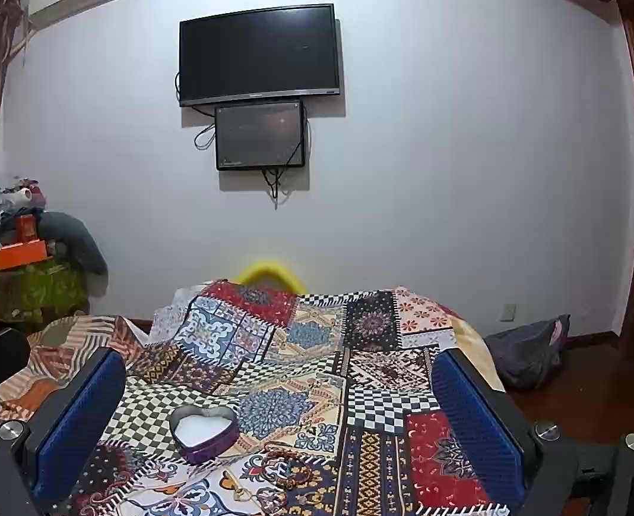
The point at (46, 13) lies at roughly 136.0 cm from the camera.
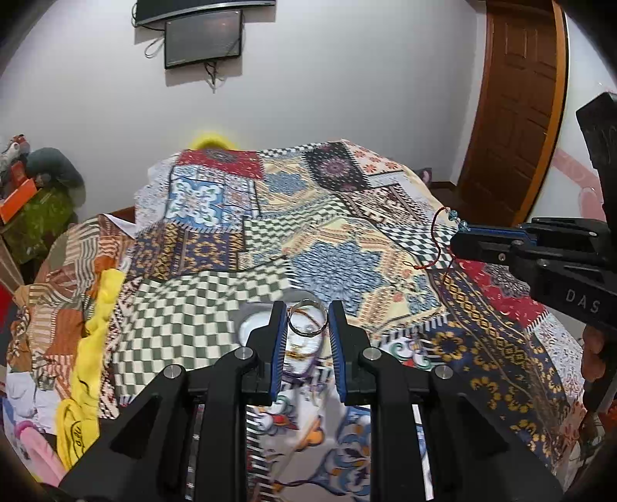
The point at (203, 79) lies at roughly 91.6 cm from the camera.
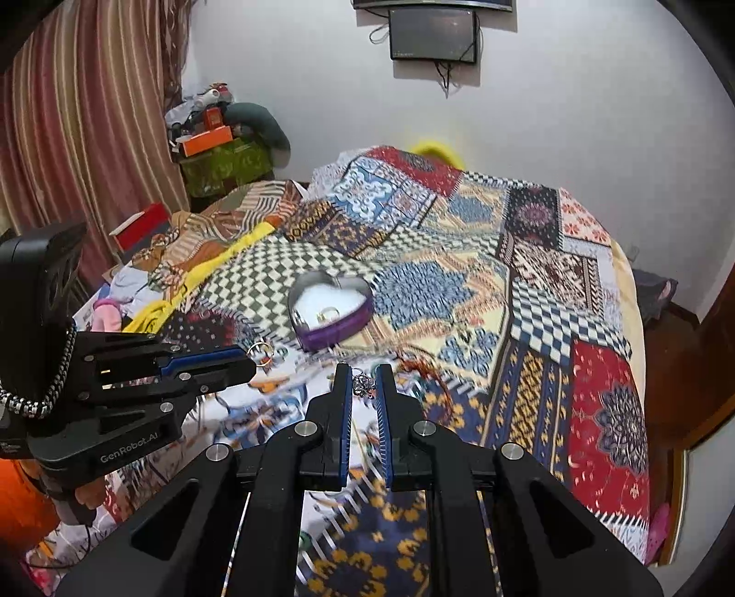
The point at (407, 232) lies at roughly 54.3 cm from the camera.
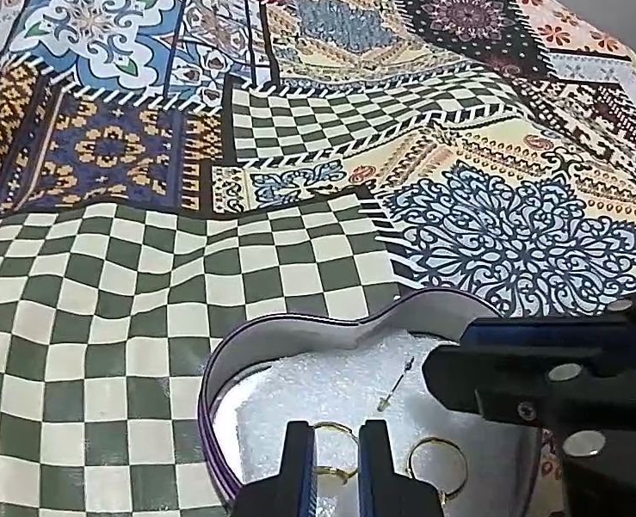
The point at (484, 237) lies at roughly 22.3 cm from the camera.
